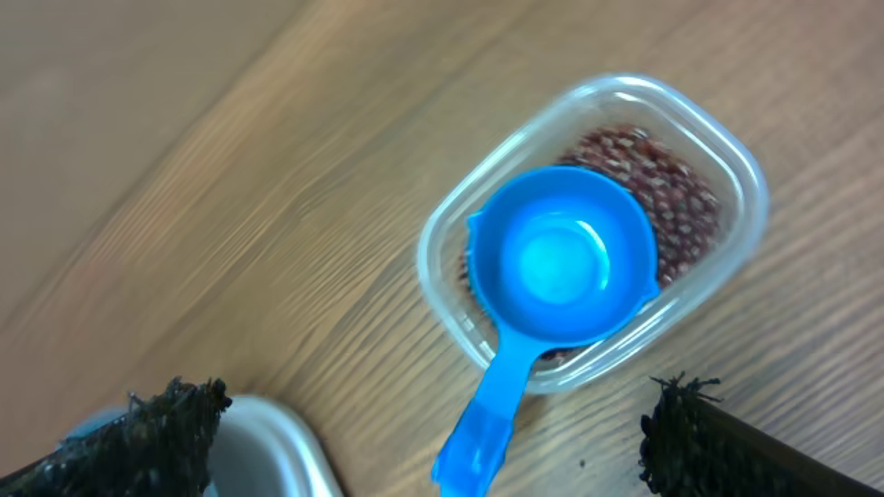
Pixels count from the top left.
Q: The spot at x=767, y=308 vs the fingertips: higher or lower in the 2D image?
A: Higher.
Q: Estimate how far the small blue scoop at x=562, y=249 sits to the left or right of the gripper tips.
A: Right by 0.069 meters.
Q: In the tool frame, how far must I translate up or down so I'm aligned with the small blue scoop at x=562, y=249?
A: Down by 0.035 meters.
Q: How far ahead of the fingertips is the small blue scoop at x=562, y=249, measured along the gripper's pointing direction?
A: 0.158 meters.
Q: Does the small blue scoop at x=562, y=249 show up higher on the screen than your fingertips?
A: Yes.
